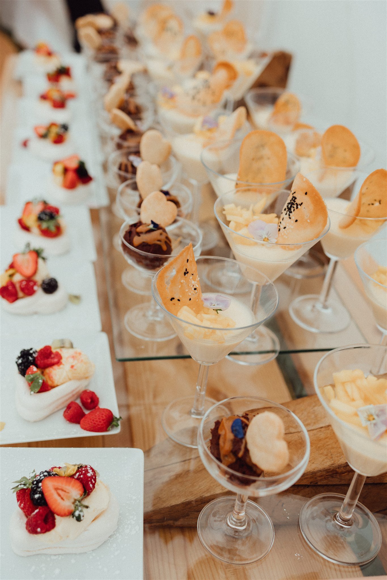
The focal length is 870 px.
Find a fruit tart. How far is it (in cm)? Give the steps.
Position in the image: (63, 511)
Edge pixels: (9, 526), (114, 496)
Size in pixels = sqrt((114 - 9)**2 + (526 - 496)**2) = 109 px
Physical size ~ 8.3 cm
Depth = focal length * physical size / size in pixels = 870 * 8.3 / 109 = 66.2 cm
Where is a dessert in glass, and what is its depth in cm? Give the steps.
Position in the image: (206, 326)
Edge pixels: (185, 445), (216, 257)
Size in pixels = sqrt((216 - 185)**2 + (445 - 257)**2) = 191 px
Physical size ~ 16.1 cm
Depth = focal length * physical size / size in pixels = 870 * 16.1 / 191 = 73.3 cm
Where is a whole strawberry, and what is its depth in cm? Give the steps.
Position in the image: (99, 420)
Edge pixels: (79, 423), (120, 418)
Size in pixels = sqrt((120 - 79)**2 + (423 - 418)**2) = 41 px
Physical size ~ 3.6 cm
Depth = focal length * physical size / size in pixels = 870 * 3.6 / 41 = 76.4 cm
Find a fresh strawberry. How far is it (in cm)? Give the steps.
Position in the image: (62, 494)
Edge pixels: (46, 477), (75, 509)
Size in pixels = sqrt((75 - 46)**2 + (509 - 477)**2) = 43 px
Physical size ~ 3.3 cm
Depth = focal length * physical size / size in pixels = 870 * 3.3 / 43 = 66.8 cm
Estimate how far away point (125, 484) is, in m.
0.715
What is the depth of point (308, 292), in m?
1.009
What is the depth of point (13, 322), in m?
0.881
